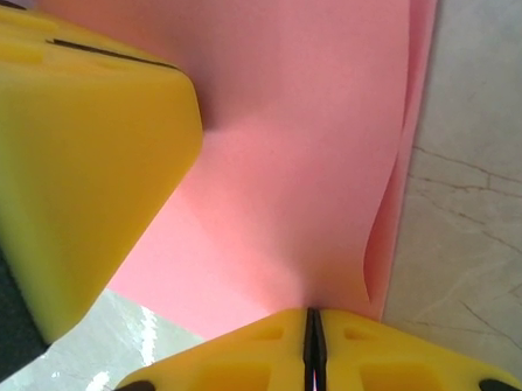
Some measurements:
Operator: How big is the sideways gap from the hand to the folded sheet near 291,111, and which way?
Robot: left: 4 mm
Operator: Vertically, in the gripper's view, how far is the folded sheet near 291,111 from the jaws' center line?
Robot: up: 46 mm
